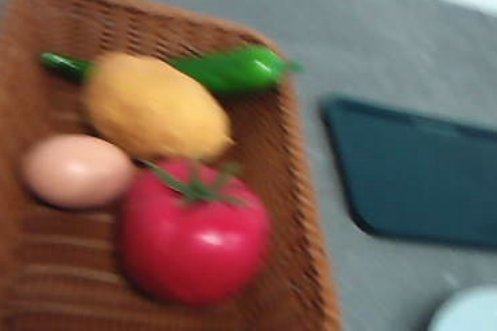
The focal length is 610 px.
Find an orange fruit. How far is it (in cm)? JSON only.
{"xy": [155, 106], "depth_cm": 37.0}
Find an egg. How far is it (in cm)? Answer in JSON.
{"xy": [78, 172], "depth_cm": 34.1}
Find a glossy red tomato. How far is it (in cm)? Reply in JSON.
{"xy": [193, 236], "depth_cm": 30.2}
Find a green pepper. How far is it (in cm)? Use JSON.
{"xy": [230, 69], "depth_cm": 42.4}
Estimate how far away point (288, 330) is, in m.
0.33
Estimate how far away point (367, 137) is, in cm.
54.4
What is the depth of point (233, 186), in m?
0.33
